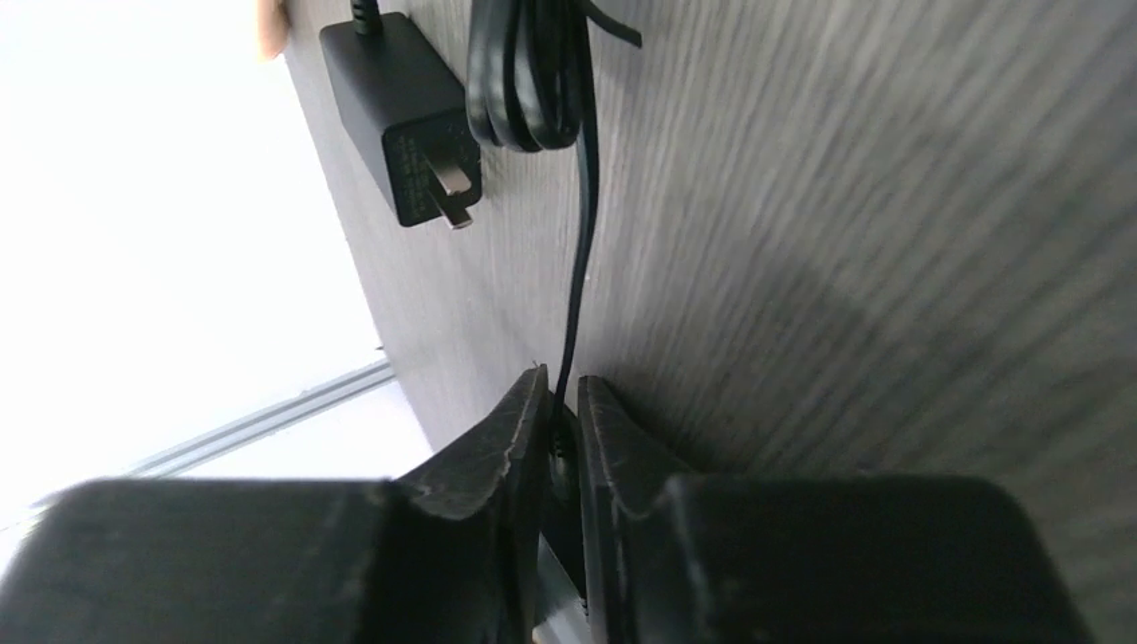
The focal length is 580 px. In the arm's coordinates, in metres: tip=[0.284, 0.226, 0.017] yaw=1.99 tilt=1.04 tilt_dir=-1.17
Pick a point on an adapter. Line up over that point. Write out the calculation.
Adapter: pixel (396, 87)
Going straight down, the gripper lands at: (587, 376)
Offset right in the picture ≈ -0.069 m
Offset up in the picture ≈ 0.053 m
Picture right, in the arm's axes = (cos(yaw), sin(yaw)) = (cos(1.99), sin(1.99)) = (-0.407, 0.913)
Picture up, in the arm's axes = (-sin(yaw), cos(yaw)) = (-0.913, -0.407)
Move = offset right × picture right + offset up × picture up = -0.069 × (-0.407, 0.913) + 0.053 × (-0.913, -0.407) = (-0.020, -0.085) m
New position = tip + move = (0.284, 0.226) + (-0.020, -0.085) = (0.264, 0.141) m
Length of the move = √((-0.020)² + (-0.085)²) = 0.087 m
Lined up before the move (within 0.02 m)? 0.087 ≥ 0.02, so no
